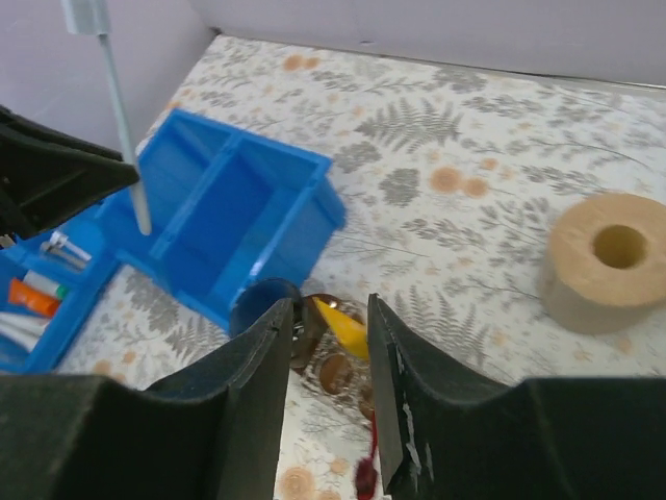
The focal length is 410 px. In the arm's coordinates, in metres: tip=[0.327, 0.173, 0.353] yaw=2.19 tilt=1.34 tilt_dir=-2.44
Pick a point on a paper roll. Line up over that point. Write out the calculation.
Paper roll: pixel (602, 281)
Spot straight below the gripper: (441, 402)
Gap right in the picture: about 0.151 m
Gap up in the picture: about 0.077 m
Picture right, in the arm's axes = (cos(yaw), sin(yaw)) = (cos(2.19), sin(2.19)) = (-0.580, 0.814)
Picture up, in the arm's axes = (-sin(yaw), cos(yaw)) = (-0.814, -0.580)
Move = gap right * picture right + gap up * picture up = 0.151 * (-0.580, 0.814) + 0.077 * (-0.814, -0.580) = (-0.150, 0.078) m
Target = tip + move = (0.327, 0.173) + (-0.150, 0.078) = (0.177, 0.251) m
Distance to move = sqrt((-0.150)^2 + 0.078^2) = 0.169 m
Lined up before the move (within 0.02 m)? 0.169 >= 0.02, so no
